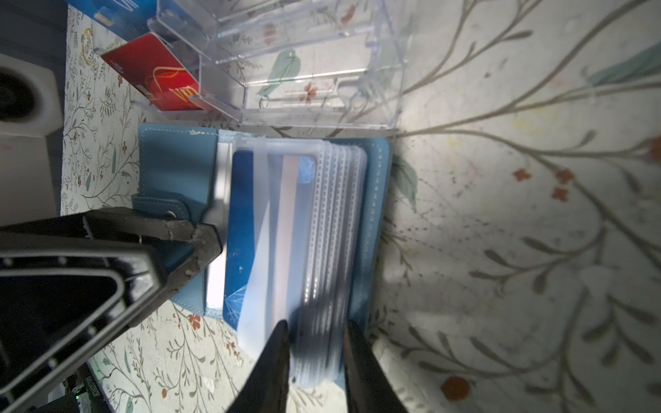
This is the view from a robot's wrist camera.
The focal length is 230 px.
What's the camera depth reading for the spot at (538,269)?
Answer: 0.073 m
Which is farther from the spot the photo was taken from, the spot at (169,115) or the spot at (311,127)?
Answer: the spot at (169,115)
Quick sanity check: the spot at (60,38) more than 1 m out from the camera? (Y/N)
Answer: N
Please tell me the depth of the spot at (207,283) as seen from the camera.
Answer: 0.131 m
